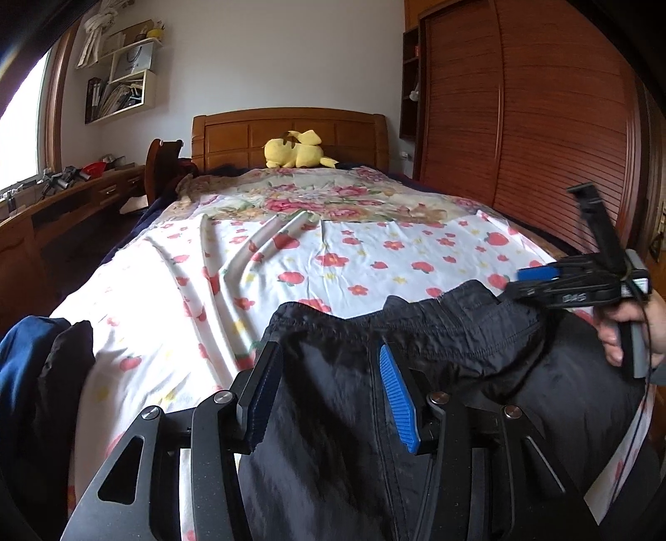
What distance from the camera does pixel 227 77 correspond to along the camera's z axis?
50.96 inches

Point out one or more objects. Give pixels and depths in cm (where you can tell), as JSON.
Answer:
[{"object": "yellow plush toy", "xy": [295, 149], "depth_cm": 145.8}, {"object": "bed", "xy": [175, 299]}, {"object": "black trousers", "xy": [416, 340]}]

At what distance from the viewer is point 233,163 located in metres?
1.54

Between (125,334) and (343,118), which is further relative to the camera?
(343,118)

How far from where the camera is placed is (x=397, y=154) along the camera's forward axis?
189.4 centimetres

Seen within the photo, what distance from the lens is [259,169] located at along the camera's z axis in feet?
4.60

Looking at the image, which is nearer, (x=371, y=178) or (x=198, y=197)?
(x=198, y=197)

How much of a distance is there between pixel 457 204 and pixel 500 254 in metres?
0.41

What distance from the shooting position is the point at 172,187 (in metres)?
1.11

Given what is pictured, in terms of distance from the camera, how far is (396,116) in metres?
1.73

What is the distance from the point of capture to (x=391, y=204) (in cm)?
98.5

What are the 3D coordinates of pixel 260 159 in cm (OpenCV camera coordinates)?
(-48.4, -85.2, 158.1)

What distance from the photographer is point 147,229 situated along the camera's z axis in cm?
76.0

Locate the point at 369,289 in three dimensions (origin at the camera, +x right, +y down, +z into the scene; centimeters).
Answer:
(5.8, 0.9, 39.8)

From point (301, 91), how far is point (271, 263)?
1715 millimetres

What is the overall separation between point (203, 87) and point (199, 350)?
197.2 centimetres

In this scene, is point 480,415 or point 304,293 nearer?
point 480,415

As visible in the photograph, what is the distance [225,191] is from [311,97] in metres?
1.03
